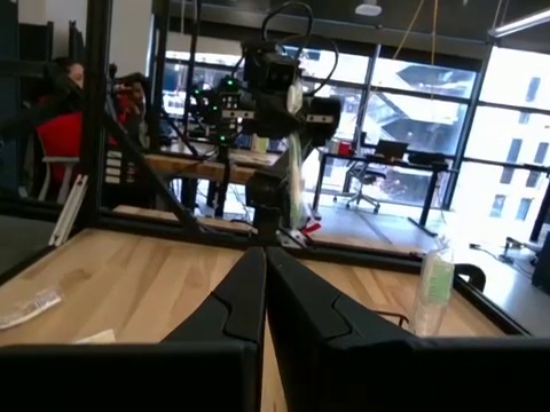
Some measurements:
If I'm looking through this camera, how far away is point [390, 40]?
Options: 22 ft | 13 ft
13 ft
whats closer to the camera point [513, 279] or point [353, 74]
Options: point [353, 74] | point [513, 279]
point [513, 279]
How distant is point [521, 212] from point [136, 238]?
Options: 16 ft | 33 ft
16 ft
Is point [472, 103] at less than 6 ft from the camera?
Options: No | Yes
No
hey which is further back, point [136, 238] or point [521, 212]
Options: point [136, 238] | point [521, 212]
point [521, 212]
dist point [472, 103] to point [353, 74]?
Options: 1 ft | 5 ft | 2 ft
5 ft
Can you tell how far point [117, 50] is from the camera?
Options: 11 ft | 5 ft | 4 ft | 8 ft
11 ft
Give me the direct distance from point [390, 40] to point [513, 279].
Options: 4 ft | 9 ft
9 ft
